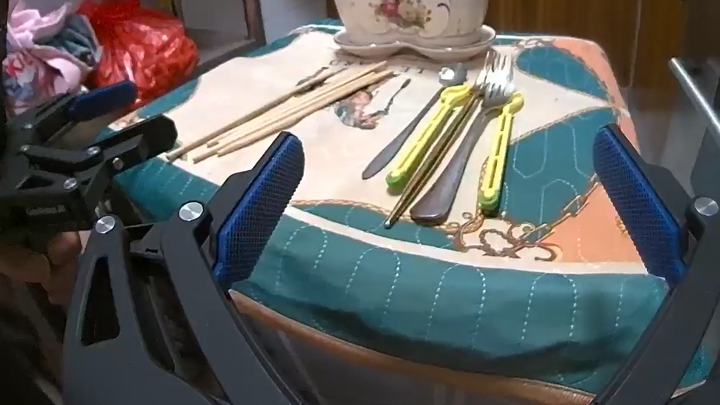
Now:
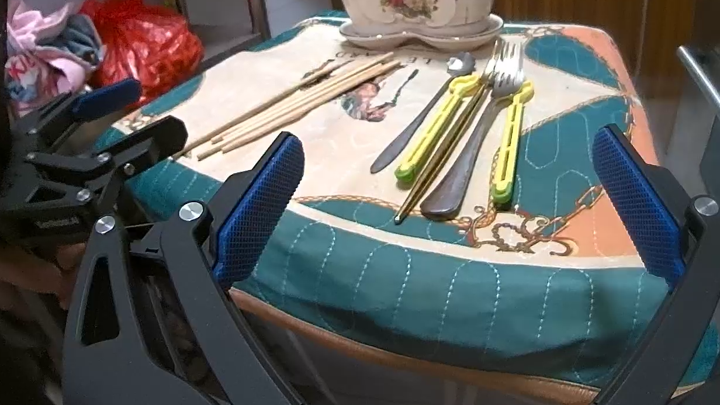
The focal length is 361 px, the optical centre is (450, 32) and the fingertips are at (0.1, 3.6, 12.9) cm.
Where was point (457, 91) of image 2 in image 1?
[449, 101]
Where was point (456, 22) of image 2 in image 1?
[449, 33]
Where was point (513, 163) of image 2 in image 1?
[501, 172]
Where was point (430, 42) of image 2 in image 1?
[423, 52]
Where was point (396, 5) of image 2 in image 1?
[390, 15]
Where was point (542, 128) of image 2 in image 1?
[530, 138]
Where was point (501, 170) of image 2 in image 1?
[489, 178]
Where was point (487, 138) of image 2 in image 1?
[476, 147]
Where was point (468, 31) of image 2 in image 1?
[460, 42]
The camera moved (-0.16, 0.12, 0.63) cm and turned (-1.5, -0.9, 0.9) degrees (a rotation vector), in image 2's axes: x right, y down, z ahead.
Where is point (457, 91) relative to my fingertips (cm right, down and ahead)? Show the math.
In image 1: (449, 101)
Lens distortion: small
Without the rotation = (449, 101) rotated by (1.5, 0.9, -0.9) degrees = (456, 91)
Parallax in x = 456 − 457 = -1 px, too small to triangulate
Depth ≈ 28.1 cm
Right of the camera = (x − centre x) × depth / focal length = (457 − 450) × 28.1 / 361 = 0.5 cm
Down from the camera = (y − centre y) × depth / focal length = (91 − 32) × 28.1 / 361 = 4.6 cm
From the fingertips = (right, down, depth) − fingertips = (0.5, 4.6, 28.1) − (0.1, 3.6, 12.9) = (0.4, 1.0, 15.2) cm
Between the fingers? no
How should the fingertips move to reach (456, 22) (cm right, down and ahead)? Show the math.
In image 1: (449, 33)
Lens distortion: small
Without the rotation = (449, 33) rotated by (1.5, 0.9, -0.9) degrees = (455, 24)
Parallax in y = 24 − 22 = 2 px, too small to triangulate
Depth ≈ 36.2 cm
Right of the camera = (x − centre x) × depth / focal length = (456 − 450) × 36.2 / 361 = 0.6 cm
Down from the camera = (y − centre y) × depth / focal length = (22 − 32) × 36.2 / 361 = -1.0 cm
From the fingertips = (right, down, depth) − fingertips = (0.6, -1.0, 36.2) − (0.1, 3.6, 12.9) = (0.5, -4.6, 23.3) cm
Between the fingers? no
